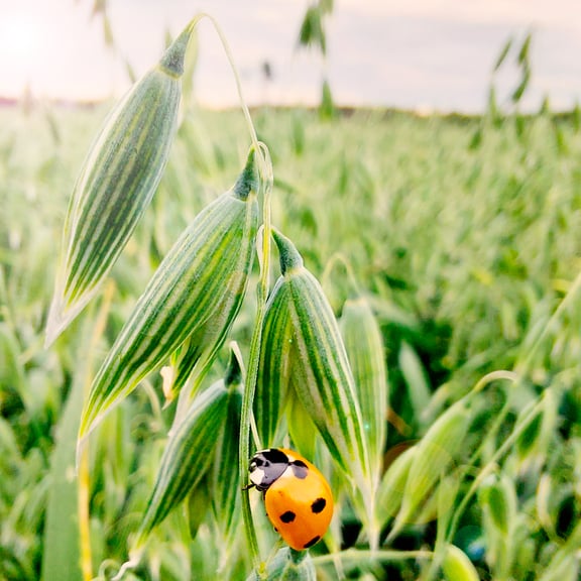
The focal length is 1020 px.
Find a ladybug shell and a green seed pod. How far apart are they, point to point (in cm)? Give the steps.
Ladybug shell: pixel (300, 503), depth ≈ 7.1 cm
Green seed pod: pixel (116, 186), depth ≈ 6.5 cm
Offset across the image ≈ 2.5 cm
Depth offset = 7.1 − 6.5 = 0.6 cm
Distance = √(offset across the image² + depth offset²) = √(2.5² + 0.6²) = 2.6 cm
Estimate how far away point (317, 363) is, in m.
0.07
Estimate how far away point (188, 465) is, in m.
0.08
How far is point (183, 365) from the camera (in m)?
0.07
